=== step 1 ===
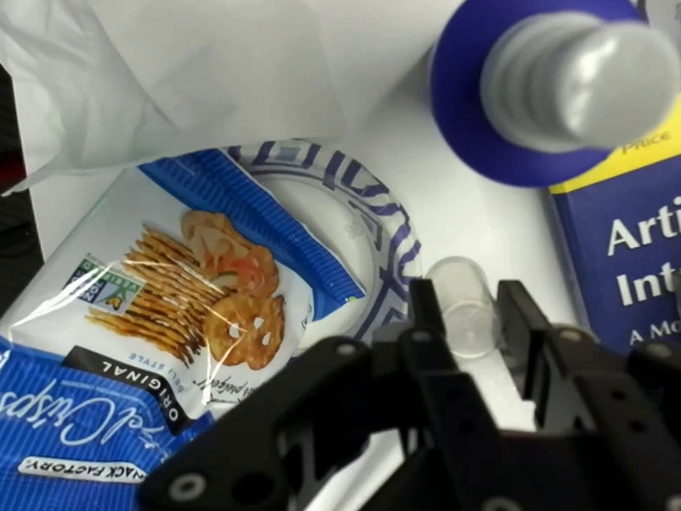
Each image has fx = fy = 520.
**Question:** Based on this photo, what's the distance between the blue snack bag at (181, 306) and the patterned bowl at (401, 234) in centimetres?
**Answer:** I get 10.3 centimetres.

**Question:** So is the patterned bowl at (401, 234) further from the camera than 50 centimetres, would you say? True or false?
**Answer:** false

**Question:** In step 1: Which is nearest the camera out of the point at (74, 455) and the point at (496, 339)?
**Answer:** The point at (496, 339) is the nearer one.

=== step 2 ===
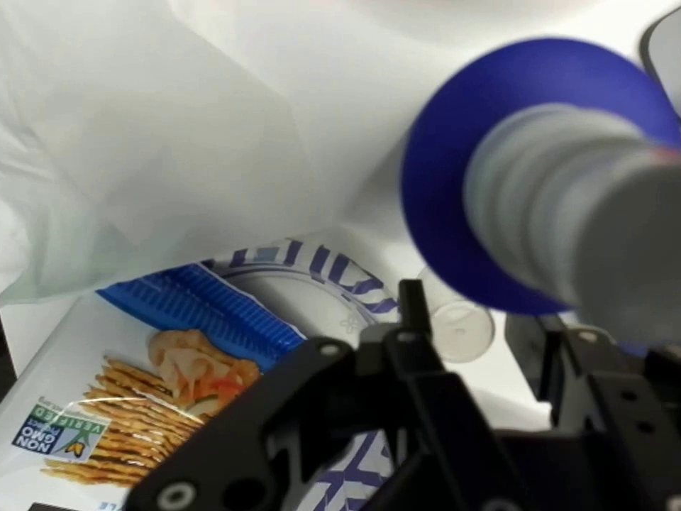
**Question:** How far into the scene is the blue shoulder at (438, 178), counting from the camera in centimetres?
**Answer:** It's about 9.1 centimetres away.

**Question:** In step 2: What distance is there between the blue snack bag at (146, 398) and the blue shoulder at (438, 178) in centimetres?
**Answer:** About 15.1 centimetres, straight-line.

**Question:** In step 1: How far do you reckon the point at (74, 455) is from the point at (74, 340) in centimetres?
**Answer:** Just about 5.6 centimetres.

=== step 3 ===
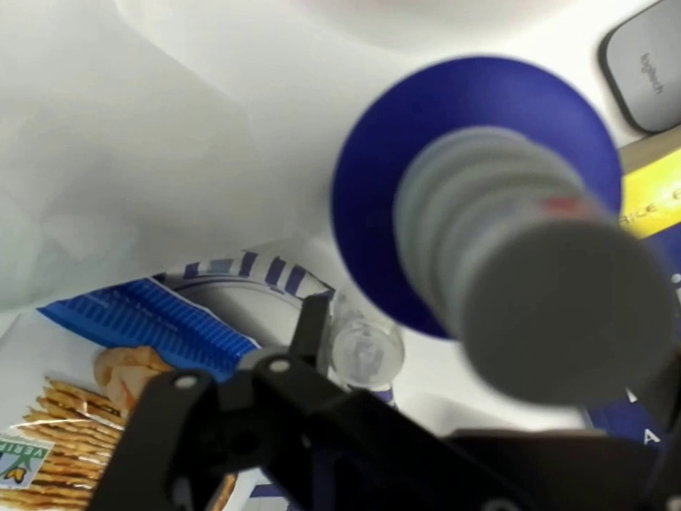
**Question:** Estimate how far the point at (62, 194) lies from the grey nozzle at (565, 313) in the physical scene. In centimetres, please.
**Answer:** I'd say 17.3 centimetres.

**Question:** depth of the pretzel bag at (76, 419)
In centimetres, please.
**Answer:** About 18.6 centimetres from the camera.

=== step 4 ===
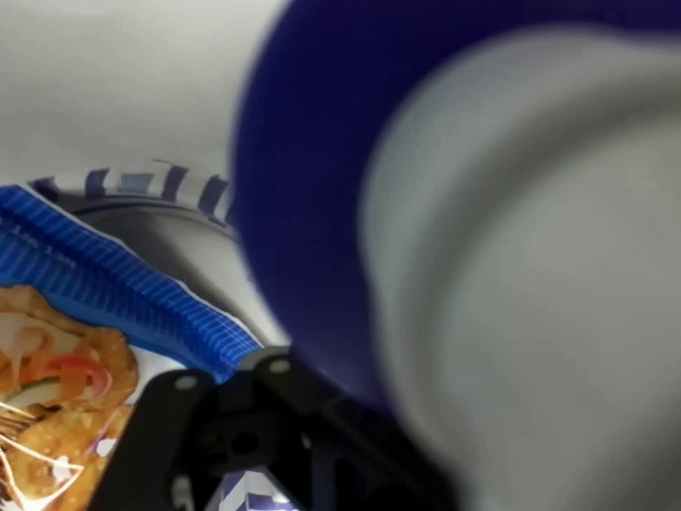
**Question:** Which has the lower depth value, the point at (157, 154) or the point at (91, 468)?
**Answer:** Pretty sure it's the point at (157, 154).

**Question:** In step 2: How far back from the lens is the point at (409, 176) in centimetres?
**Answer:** Somewhere near 9.3 centimetres.

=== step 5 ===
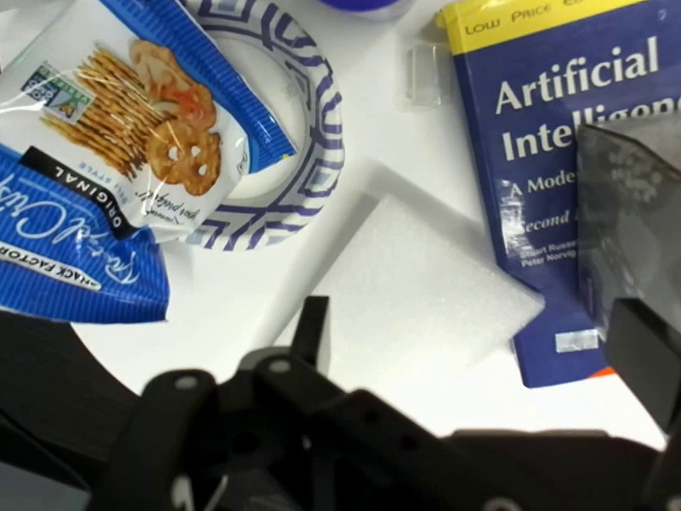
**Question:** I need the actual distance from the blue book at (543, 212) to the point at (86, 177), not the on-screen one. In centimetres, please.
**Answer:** roughly 24.6 centimetres

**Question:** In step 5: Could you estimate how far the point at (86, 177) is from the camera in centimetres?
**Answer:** 27.9 centimetres, roughly.

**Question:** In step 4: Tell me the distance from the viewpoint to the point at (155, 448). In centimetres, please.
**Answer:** Roughly 9.1 centimetres.

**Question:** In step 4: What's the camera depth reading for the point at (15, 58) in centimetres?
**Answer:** The point at (15, 58) sits about 11.8 centimetres away.

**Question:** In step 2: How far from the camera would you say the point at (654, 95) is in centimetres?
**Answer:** Roughly 8.5 centimetres from the viewpoint.

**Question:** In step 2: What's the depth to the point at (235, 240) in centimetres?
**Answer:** It's 17.7 centimetres away.

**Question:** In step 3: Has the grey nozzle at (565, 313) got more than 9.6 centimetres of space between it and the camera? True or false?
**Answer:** false

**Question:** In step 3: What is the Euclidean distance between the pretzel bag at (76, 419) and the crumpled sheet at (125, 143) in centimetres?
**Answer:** Estimated: 9.7 centimetres.

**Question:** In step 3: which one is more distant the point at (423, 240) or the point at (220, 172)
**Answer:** I think the point at (220, 172).

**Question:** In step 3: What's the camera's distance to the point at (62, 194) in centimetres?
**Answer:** It's 17.4 centimetres away.

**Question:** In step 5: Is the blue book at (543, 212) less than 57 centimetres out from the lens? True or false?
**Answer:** true

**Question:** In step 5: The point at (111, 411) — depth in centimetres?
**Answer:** 161.7 centimetres or so.

